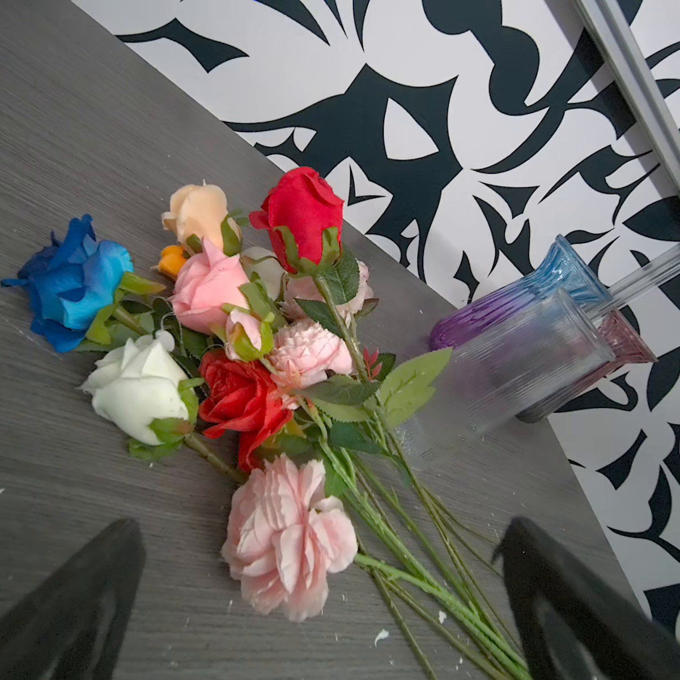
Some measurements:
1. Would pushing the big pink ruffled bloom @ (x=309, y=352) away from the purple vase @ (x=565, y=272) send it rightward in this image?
no
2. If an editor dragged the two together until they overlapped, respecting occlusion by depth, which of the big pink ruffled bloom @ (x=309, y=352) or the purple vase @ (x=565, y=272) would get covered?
the purple vase
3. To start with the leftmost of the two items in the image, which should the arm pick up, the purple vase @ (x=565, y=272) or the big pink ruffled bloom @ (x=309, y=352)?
the big pink ruffled bloom
